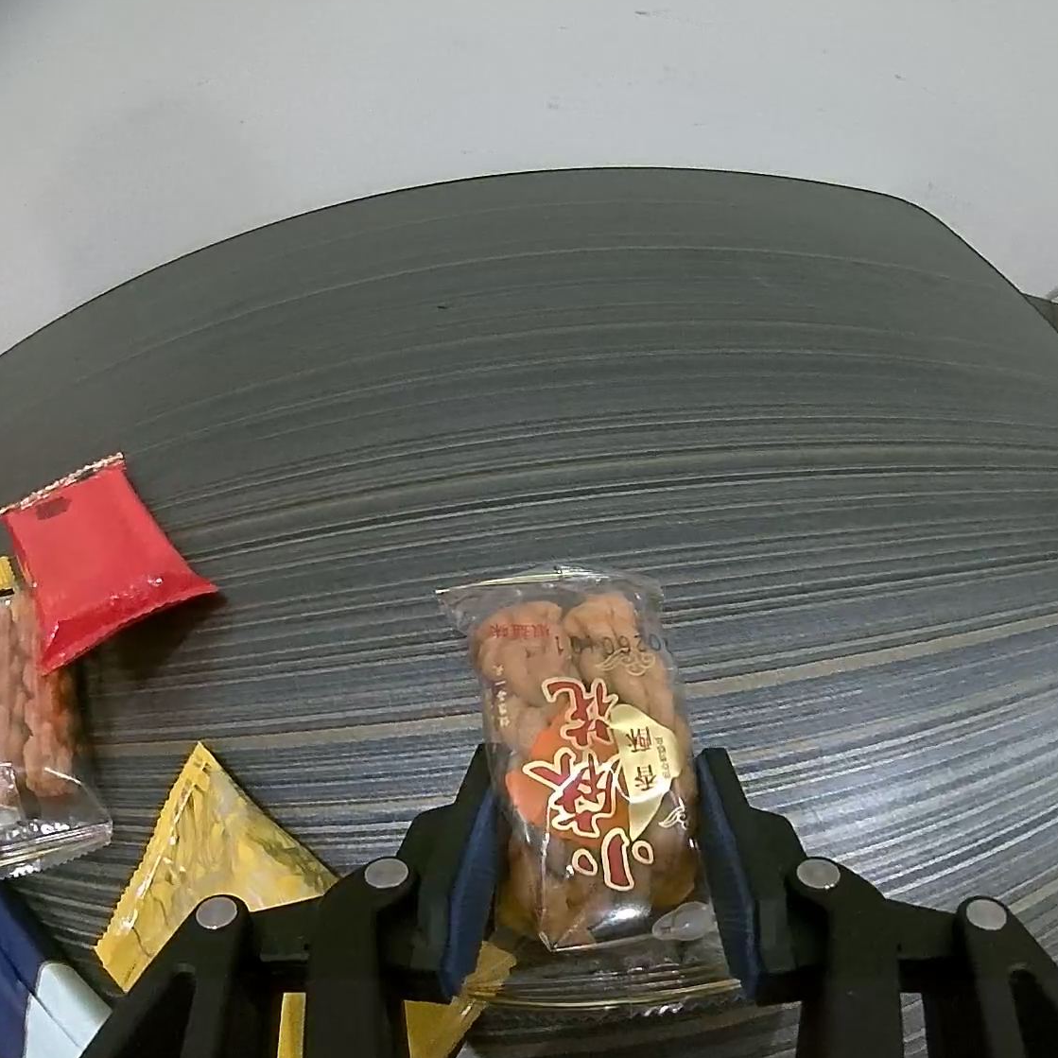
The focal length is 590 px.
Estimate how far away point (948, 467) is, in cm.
18.8
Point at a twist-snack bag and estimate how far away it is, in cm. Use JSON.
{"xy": [585, 755], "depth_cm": 10.4}
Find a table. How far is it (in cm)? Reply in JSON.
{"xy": [793, 398], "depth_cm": 20.0}
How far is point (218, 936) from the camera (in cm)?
5.5
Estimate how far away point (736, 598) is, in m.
0.156
